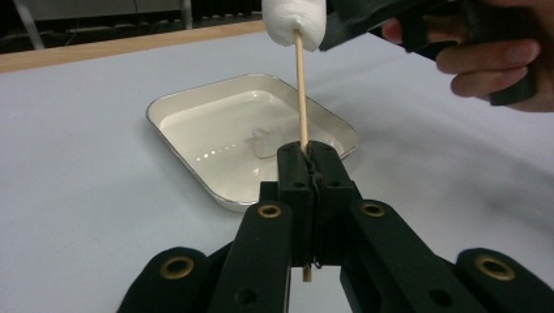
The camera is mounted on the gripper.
Is the soft white marshmallow at pixel (292, 20) nearer to the camera than the spot at pixel (139, 14), or the other way round? Tell me briefly.
=> Going with the soft white marshmallow at pixel (292, 20).
What's the straight distance from the soft white marshmallow at pixel (292, 20) over to the spot at pixel (106, 18)? Answer in a sentence.
=> I'd say 75.8 in.
how far away is the spot at pixel (106, 18) from the camera in this shot
Answer in a sentence.
=> The depth is 63.6 in.
